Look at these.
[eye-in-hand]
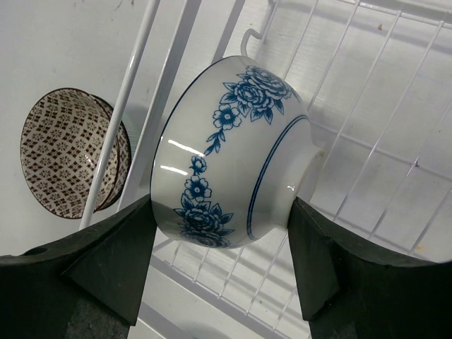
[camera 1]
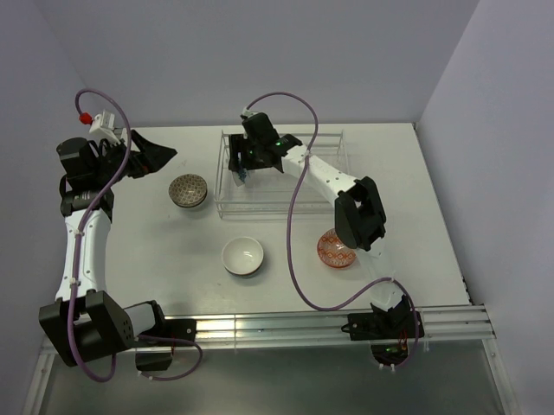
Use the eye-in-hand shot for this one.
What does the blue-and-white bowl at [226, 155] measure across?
0.067 meters

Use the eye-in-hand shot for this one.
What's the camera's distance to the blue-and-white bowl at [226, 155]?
0.117 meters

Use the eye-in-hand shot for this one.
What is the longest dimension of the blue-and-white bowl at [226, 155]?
0.094 meters

